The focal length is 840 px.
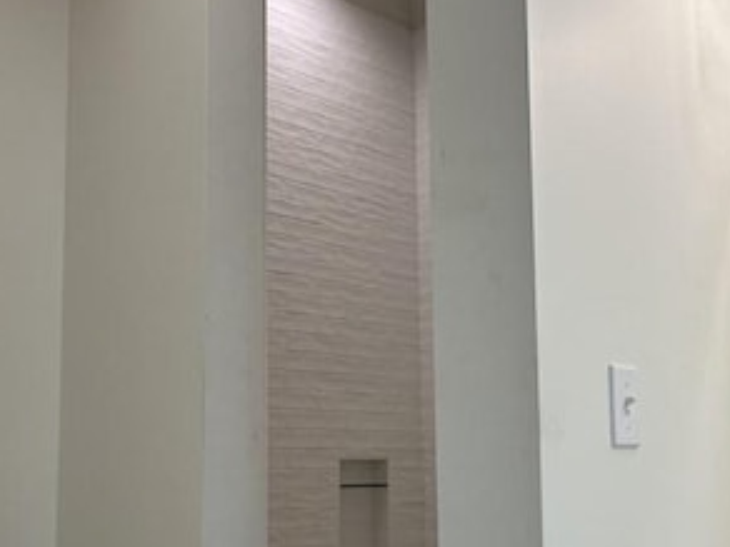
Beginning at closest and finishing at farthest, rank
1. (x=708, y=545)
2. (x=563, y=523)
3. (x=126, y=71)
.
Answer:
(x=563, y=523), (x=708, y=545), (x=126, y=71)

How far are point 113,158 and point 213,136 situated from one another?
50 cm

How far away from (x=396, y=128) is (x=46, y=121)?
139 cm

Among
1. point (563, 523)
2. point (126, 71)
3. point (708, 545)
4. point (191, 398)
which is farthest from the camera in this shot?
point (126, 71)

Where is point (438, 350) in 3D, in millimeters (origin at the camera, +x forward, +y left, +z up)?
(1198, -100, -112)

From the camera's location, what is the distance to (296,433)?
2719 millimetres

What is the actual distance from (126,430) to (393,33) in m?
2.07

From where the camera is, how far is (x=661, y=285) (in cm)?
138

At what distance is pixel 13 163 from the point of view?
237 centimetres

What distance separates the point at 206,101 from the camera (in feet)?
6.14

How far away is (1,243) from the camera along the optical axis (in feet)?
7.54

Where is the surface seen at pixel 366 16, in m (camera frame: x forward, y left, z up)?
(3.34, 0.01, 0.96)

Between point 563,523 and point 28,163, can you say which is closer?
point 563,523

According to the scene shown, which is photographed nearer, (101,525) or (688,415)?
(688,415)

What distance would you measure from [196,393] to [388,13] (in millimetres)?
2131

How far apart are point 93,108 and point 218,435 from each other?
3.68 feet

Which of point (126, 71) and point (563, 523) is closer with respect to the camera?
point (563, 523)

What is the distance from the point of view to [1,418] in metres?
2.20

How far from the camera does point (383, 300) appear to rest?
3.13m

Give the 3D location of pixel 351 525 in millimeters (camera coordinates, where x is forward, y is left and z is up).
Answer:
(2894, 51, -890)

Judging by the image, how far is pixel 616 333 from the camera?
124cm

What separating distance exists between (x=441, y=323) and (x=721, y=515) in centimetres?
63

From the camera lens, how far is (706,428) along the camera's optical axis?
1431mm
